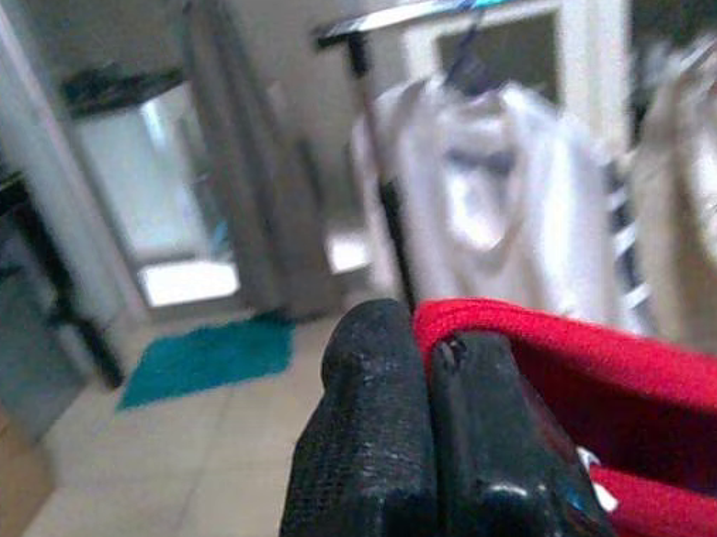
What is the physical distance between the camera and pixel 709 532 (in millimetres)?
84

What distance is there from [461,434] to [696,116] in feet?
2.484

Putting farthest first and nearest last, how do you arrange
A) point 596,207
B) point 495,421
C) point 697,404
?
point 596,207 > point 697,404 > point 495,421

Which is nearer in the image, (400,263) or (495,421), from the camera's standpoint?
(495,421)

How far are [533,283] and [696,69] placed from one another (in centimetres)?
32.6

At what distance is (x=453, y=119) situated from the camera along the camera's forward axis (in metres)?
0.632

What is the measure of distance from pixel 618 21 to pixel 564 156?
718 millimetres

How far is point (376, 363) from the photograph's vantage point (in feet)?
0.230

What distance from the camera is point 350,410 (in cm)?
6.5

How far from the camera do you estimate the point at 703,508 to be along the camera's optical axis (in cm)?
8.6

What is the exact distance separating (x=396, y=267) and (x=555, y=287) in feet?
0.610

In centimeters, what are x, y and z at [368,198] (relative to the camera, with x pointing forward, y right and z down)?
(67.9, 1.2, -8.1)

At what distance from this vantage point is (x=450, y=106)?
0.626m

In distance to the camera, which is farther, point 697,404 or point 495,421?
point 697,404

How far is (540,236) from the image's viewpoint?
575mm

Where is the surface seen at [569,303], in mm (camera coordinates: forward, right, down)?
(580, 213, 35)

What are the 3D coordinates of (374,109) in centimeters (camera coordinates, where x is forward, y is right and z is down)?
(60.0, 1.7, -16.3)

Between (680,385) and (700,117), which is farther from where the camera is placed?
(700,117)

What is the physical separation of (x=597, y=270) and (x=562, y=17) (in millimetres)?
741

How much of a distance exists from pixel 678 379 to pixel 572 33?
3.883 ft

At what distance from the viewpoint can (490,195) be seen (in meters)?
0.636

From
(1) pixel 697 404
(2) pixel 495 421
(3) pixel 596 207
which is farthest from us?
(3) pixel 596 207

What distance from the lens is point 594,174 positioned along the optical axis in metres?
0.538
